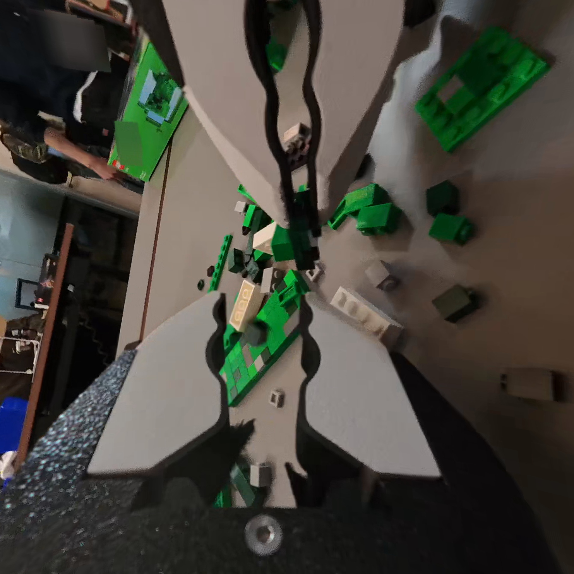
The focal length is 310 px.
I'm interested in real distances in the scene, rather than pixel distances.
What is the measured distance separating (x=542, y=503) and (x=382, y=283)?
8.1 centimetres

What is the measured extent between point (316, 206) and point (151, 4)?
7.2cm

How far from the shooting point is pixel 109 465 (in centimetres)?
5.7

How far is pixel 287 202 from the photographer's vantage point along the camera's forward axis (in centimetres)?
11.3

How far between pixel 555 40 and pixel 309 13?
0.262ft

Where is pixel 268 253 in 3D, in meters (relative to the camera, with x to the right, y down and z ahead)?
(-0.014, -0.021, 0.210)

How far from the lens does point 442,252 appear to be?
12.3cm

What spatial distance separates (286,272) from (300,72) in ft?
0.491

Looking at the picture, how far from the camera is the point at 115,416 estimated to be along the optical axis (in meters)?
0.067

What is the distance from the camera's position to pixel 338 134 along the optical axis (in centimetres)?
10.0

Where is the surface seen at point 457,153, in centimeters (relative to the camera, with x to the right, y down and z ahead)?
(6.3, -4.9, 13.0)

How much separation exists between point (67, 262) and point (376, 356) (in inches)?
70.67

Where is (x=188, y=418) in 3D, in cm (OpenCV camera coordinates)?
(-2.3, 3.1, 6.8)

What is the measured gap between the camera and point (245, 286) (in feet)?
0.688

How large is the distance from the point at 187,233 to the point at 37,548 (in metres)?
0.346

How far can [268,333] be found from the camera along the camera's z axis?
18.5cm

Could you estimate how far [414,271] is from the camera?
0.130 meters

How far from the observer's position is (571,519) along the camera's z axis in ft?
0.255
